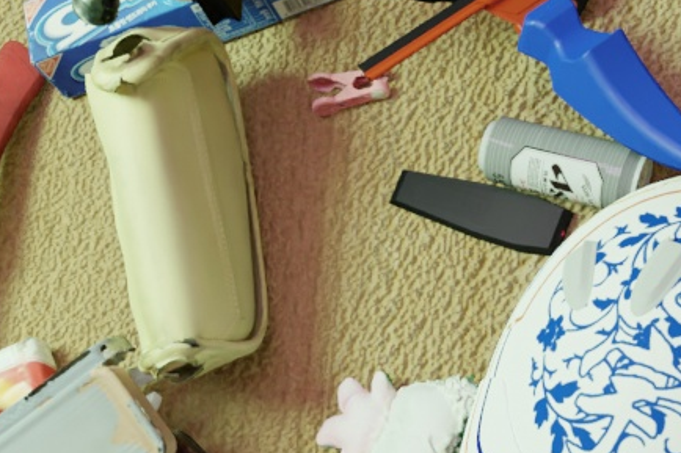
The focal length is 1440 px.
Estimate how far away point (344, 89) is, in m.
0.99
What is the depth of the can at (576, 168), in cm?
93.4
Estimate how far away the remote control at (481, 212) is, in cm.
96.1
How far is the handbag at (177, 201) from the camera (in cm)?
93.7
